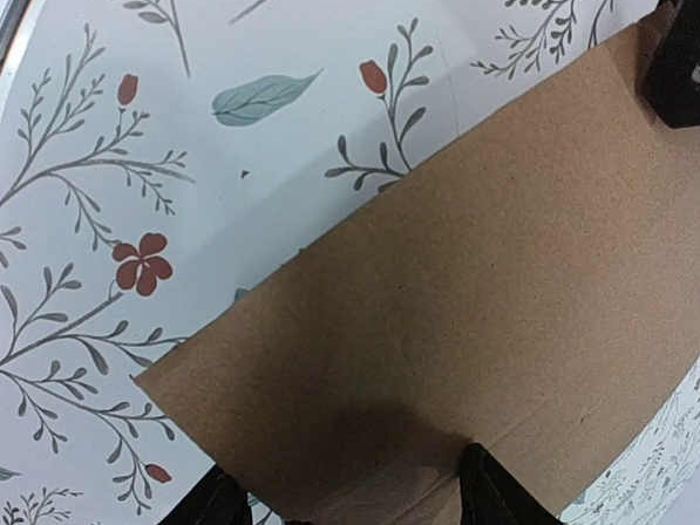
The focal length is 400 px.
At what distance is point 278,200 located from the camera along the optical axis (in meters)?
0.111

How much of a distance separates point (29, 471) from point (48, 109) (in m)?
0.132

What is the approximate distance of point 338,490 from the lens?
8.4 centimetres

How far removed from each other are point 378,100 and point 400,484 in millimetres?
106

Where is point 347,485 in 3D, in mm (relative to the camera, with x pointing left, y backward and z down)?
(1, -85, 53)

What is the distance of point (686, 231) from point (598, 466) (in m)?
0.089

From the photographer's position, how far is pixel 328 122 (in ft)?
0.357

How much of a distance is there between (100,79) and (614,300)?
0.155 m

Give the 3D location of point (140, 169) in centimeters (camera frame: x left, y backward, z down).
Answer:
(5.7, -9.7, -2.5)

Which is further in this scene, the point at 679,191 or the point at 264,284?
the point at 679,191

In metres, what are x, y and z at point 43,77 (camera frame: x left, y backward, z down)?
(0.085, -0.081, -0.052)

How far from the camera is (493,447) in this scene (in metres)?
0.094

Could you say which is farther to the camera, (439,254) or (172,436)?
(172,436)

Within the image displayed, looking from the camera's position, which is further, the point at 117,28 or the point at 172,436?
the point at 172,436

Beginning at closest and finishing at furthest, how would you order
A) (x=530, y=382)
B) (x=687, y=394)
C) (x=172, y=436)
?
(x=530, y=382) < (x=172, y=436) < (x=687, y=394)

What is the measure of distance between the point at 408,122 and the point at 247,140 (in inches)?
1.89

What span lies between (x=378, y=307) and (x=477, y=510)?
0.054 m

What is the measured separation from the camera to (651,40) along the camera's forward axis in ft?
0.269

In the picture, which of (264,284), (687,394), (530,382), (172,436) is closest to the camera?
(264,284)

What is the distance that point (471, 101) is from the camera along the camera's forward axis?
0.393 feet

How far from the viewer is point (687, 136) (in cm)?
9.3

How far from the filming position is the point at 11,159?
83 mm

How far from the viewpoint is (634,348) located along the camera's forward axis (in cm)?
10.3
